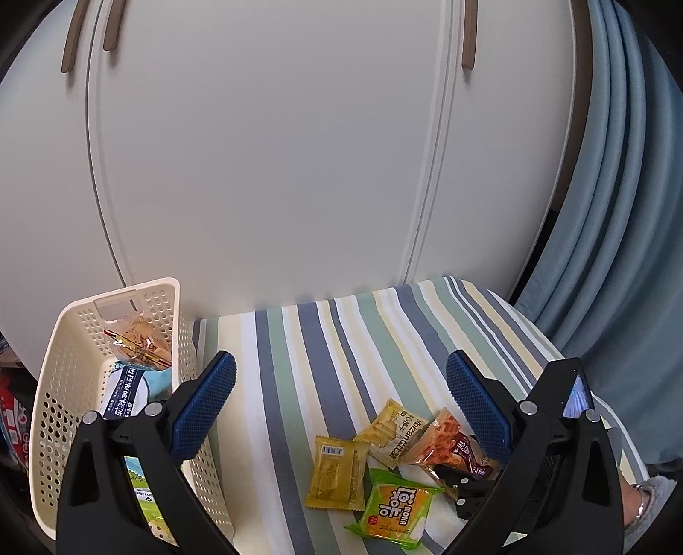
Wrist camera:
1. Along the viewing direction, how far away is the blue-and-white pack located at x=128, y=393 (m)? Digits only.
0.156
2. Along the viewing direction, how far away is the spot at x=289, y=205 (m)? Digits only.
0.305
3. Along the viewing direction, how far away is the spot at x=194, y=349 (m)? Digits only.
0.294
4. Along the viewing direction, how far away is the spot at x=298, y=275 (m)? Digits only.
0.369
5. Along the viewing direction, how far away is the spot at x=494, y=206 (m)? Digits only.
0.432
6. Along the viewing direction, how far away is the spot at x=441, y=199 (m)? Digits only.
0.379
